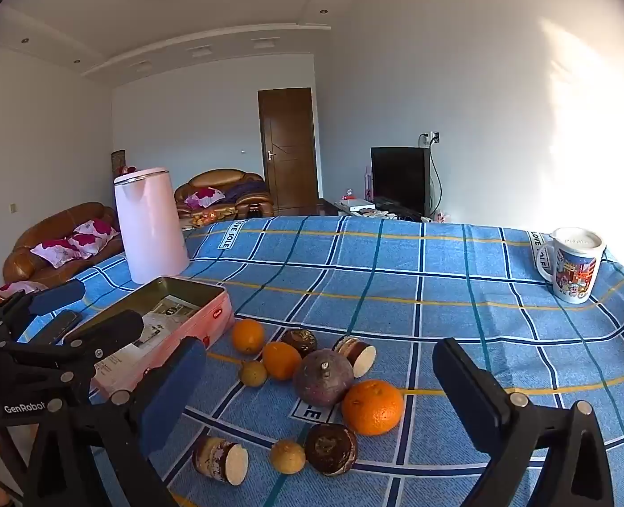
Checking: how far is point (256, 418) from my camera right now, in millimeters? Its depth is about 196 mm.
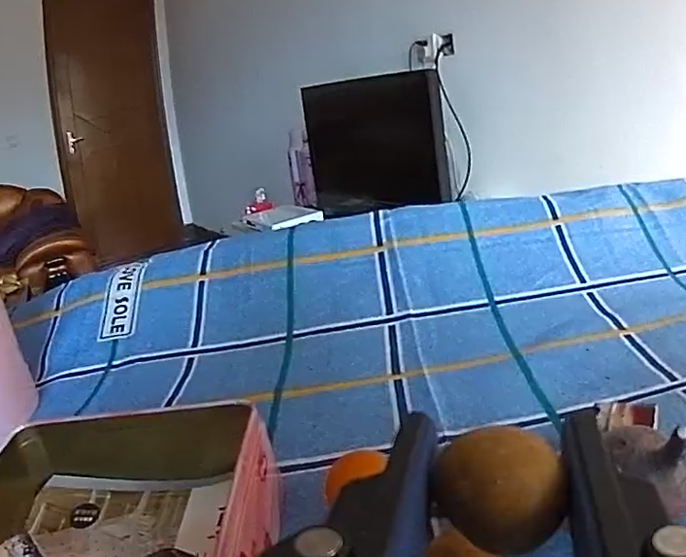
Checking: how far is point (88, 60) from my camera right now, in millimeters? Its depth is about 3917 mm.
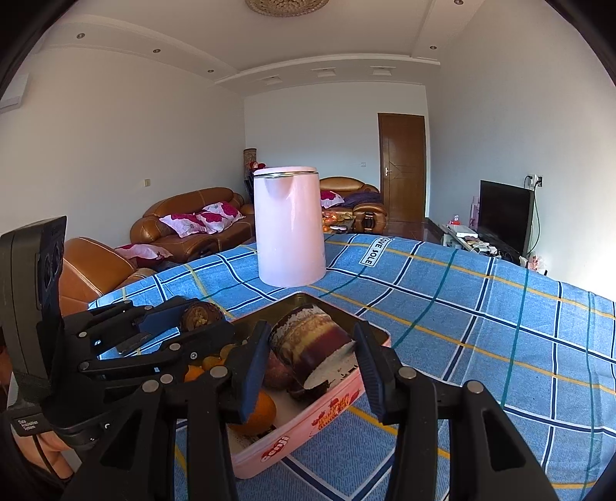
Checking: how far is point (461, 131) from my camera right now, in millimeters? Its depth is about 2148 mm.
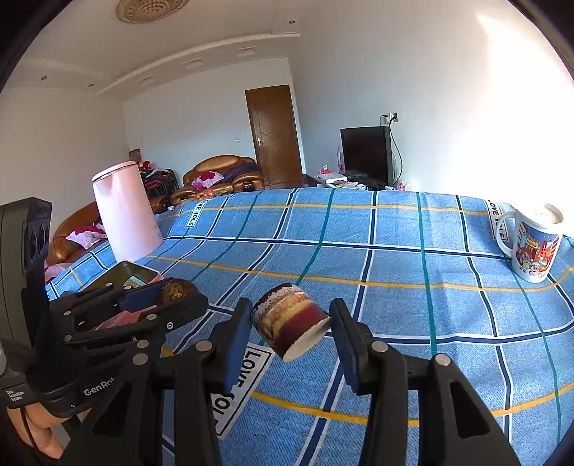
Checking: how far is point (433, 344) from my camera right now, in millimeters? Its depth is about 149 mm.
